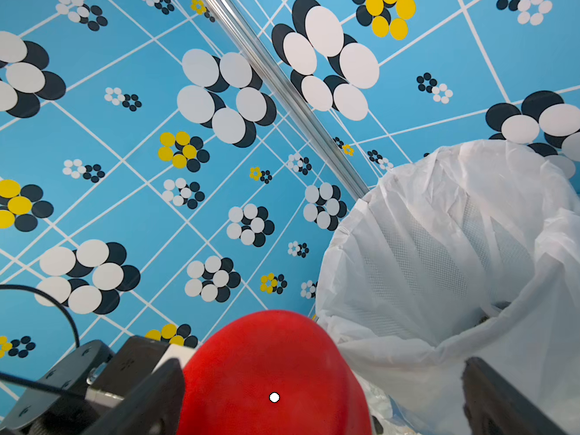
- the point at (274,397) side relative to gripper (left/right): Left
